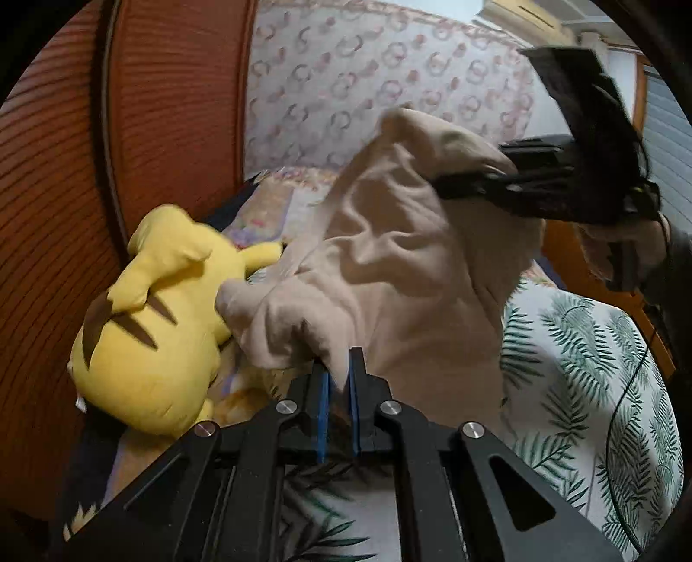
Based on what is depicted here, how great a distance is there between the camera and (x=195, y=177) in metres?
0.698

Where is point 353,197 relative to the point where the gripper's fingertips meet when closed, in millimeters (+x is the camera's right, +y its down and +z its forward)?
(10, -97, 39)

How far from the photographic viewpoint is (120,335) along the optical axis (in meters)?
0.248

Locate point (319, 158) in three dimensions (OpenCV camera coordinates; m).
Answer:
(-0.147, -1.004, 1.839)

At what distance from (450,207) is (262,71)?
2071 mm

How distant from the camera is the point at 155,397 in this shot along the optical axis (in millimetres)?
253

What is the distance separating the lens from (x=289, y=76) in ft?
4.687

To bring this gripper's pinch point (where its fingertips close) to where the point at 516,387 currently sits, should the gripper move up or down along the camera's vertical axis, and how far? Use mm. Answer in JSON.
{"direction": "down", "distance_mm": 49}

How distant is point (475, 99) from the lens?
1422 mm

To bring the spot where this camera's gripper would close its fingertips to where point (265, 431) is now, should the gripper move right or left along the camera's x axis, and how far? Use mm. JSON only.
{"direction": "left", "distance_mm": 20}

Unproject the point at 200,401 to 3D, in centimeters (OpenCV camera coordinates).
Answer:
(-20.4, 16.3, 33.4)

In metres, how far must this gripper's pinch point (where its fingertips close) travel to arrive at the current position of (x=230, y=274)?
0.367

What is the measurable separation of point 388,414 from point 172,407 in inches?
12.66

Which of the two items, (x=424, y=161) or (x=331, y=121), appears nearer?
(x=424, y=161)

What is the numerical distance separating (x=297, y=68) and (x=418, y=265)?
79.73 inches

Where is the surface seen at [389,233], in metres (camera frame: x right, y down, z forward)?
(0.031, -0.035, 0.157)

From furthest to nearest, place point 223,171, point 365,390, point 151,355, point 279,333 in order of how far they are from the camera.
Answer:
1. point 223,171
2. point 151,355
3. point 279,333
4. point 365,390

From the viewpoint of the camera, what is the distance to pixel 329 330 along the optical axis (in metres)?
0.111

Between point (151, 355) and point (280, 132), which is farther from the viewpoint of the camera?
point (280, 132)

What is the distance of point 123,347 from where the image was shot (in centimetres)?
24.2

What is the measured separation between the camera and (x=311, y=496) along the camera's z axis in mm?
115

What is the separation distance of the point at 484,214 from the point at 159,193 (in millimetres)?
705

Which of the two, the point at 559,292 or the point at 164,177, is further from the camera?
the point at 164,177

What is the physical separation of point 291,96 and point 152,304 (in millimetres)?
1883

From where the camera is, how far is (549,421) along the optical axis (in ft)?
0.504

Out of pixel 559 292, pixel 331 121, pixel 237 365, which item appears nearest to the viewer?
pixel 559 292

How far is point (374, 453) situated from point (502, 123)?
7.653ft
